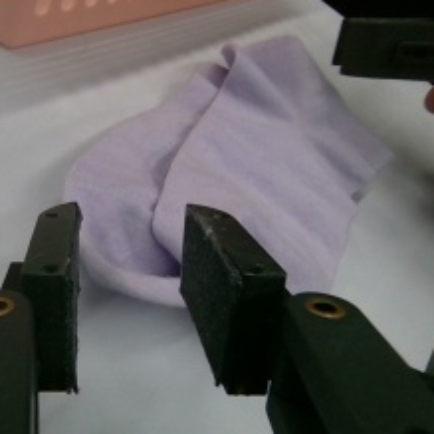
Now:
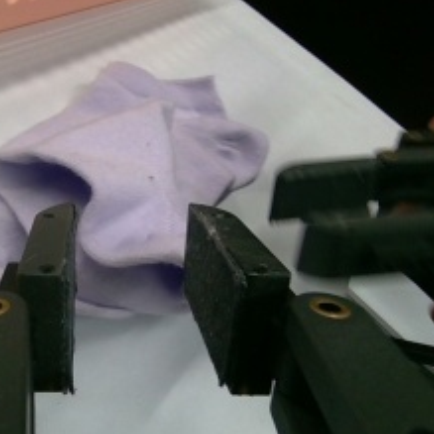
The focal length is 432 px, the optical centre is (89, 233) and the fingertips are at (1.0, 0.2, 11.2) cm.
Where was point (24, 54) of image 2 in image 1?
[119, 52]
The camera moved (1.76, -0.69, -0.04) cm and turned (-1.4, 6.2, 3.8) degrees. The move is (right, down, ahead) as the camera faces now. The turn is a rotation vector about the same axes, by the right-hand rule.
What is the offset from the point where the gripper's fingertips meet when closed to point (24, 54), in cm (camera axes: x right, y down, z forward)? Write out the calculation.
Match in image 1: (119, 52)
Lens distortion: small
With the camera's turn undone = (119, 52) rotated by (1.4, -6.2, -3.8) degrees = (60, 39)
Parallax in x = 60 - 24 = 36 px
Pixels from centre = 60 - 89 = -29 px
Depth = (focal length × move right - pixels from centre × move ahead) / parallax = (432 × 1.76 - (-29) × (-0.04)) / 36 = (760.32 - 1.16) / 36 = 759.16 / 36 = 21.1 cm
Right of the camera = (x - centre x) × depth / focal length = (24 - 89) × 21.1 / 432 = -3.2 cm
Down from the camera = (y - centre y) × depth / focal length = (54 - 233) × 21.1 / 432 = -8.7 cm
Offset = (right, down, depth) - fingertips = (-3.2, -8.7, 21.1) - (1.0, 0.2, 11.2) = (-4.2, -8.9, 9.9) cm
Between the fingers? no
